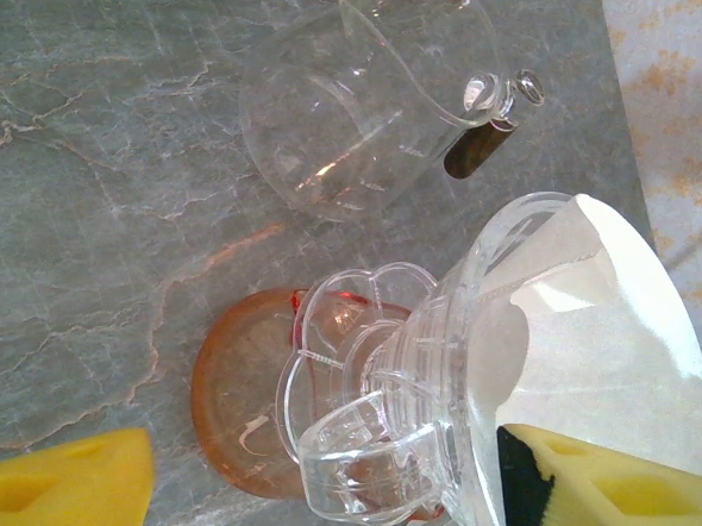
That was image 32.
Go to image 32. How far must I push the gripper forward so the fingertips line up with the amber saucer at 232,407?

approximately 113 mm

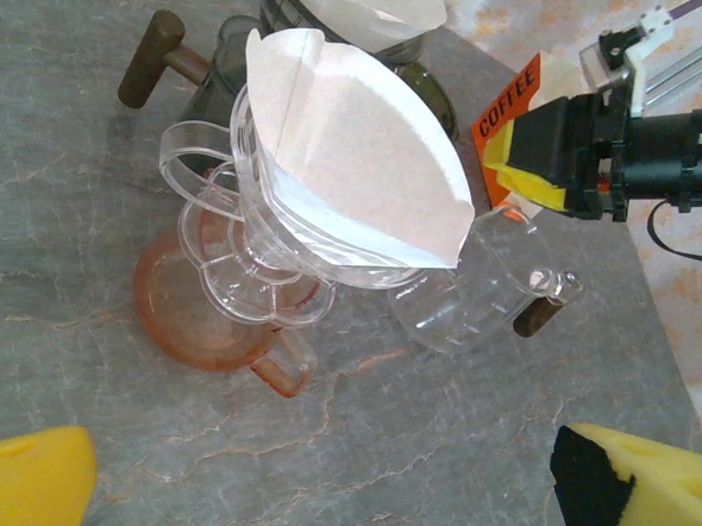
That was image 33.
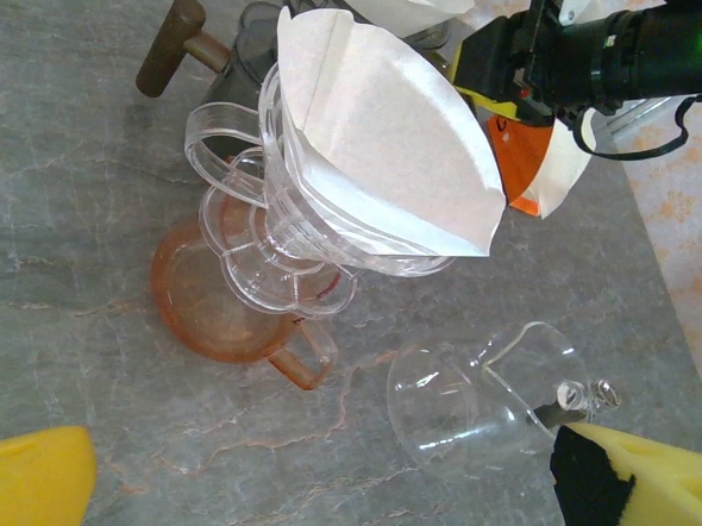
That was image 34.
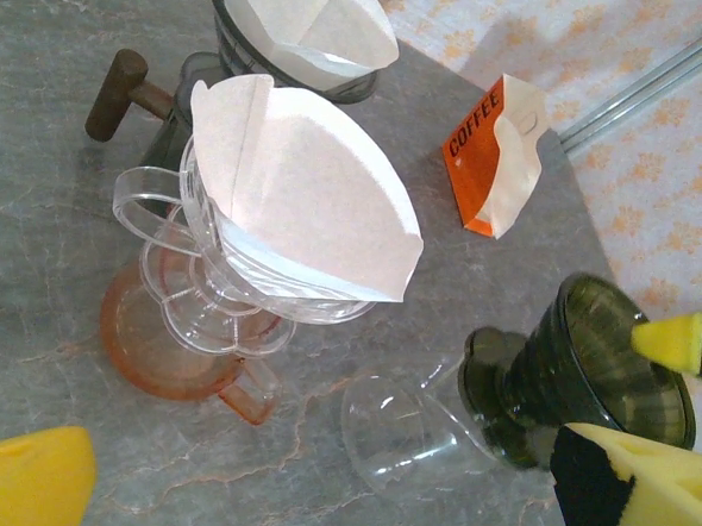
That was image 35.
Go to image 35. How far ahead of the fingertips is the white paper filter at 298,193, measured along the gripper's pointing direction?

approximately 114 mm

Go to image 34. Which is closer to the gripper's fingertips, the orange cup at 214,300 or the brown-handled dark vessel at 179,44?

the orange cup

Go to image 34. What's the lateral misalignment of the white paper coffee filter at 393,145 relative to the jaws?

right 26 mm

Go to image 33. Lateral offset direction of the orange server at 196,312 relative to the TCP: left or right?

left

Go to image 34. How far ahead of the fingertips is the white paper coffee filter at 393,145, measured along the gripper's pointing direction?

approximately 111 mm

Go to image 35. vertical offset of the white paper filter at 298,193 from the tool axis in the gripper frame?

up 21 mm

